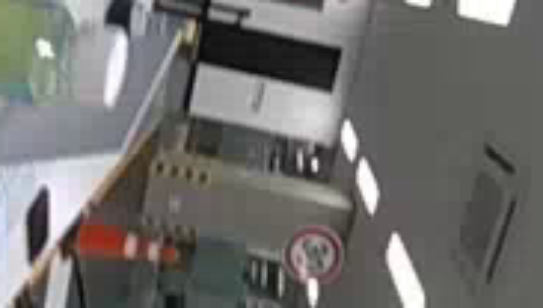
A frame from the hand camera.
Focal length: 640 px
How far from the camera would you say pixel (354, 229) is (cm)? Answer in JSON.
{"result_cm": 845.5}

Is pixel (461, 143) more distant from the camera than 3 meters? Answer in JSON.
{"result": true}

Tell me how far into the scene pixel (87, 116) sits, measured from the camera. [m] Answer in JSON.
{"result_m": 0.908}

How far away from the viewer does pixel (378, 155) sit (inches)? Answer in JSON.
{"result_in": 319.0}

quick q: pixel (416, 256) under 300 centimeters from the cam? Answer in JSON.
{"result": false}

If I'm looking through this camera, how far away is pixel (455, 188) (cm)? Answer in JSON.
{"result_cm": 512.4}

